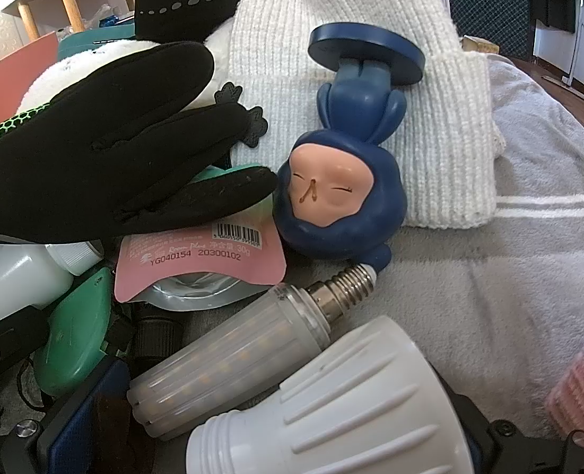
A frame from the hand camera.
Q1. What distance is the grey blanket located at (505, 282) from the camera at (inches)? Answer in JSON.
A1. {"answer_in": 5.0}

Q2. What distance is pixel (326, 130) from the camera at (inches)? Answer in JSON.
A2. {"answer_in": 5.4}

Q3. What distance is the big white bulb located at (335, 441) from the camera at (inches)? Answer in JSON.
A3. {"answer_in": 2.4}

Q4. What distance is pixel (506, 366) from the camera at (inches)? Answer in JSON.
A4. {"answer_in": 4.0}

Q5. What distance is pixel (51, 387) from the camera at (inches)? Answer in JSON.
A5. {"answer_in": 3.7}

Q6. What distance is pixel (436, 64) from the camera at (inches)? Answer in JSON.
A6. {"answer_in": 5.6}

